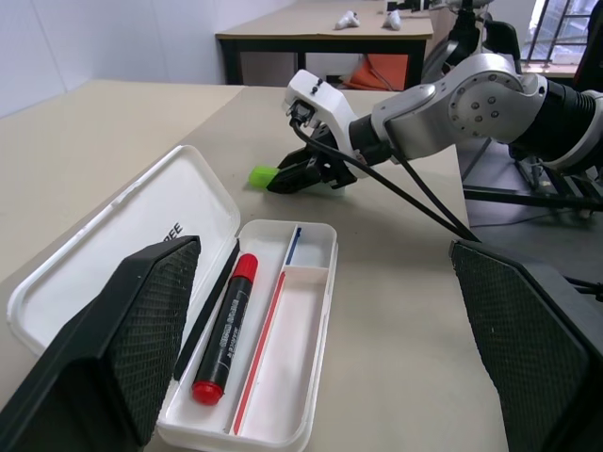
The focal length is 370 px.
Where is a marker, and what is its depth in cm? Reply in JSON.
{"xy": [214, 369], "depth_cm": 21.2}
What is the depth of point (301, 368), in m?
0.224
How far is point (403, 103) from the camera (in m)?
0.324
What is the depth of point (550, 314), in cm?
6.3
